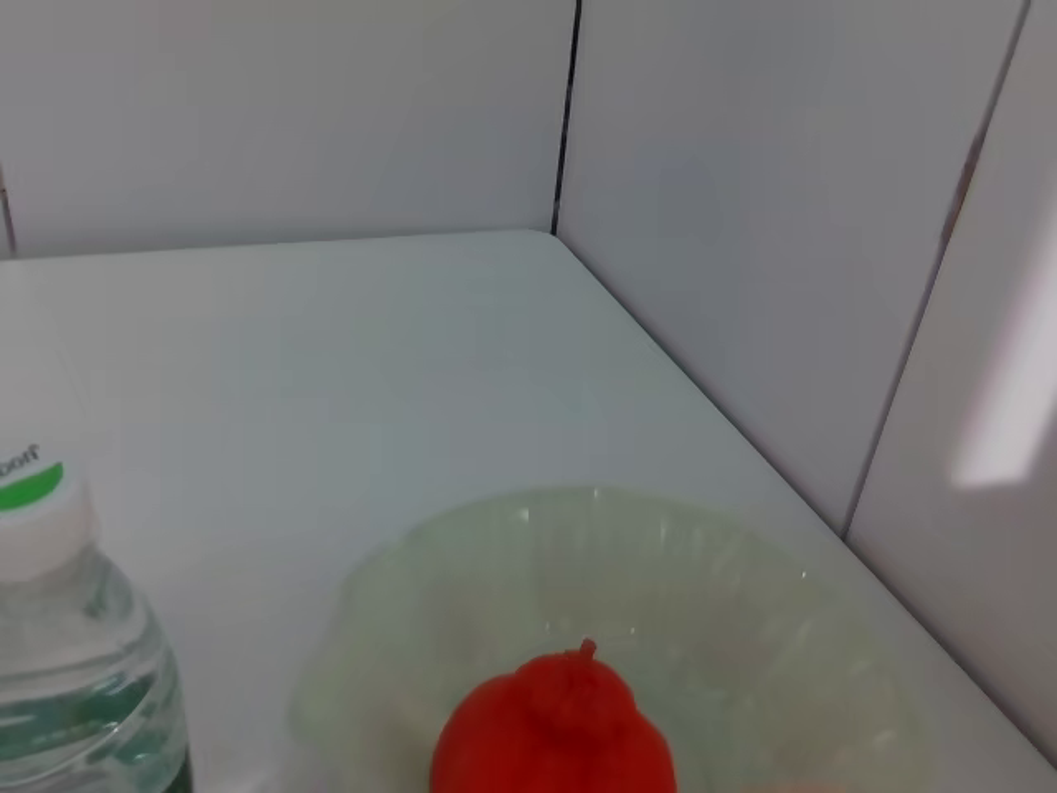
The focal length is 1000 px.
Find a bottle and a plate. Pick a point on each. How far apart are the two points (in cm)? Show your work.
Bottle: pixel (68, 661), depth ≈ 24.2 cm
Plate: pixel (793, 613), depth ≈ 41.5 cm
Gap across the image ≈ 22.0 cm
Depth gap = 41.5 − 24.2 = 17.3 cm
Straight-line distance = √(gap across the image² + depth gap²) = √(22.0² + 17.3²) = 28.0 cm
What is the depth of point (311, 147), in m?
0.737
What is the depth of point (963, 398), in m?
0.449
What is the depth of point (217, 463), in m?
0.527
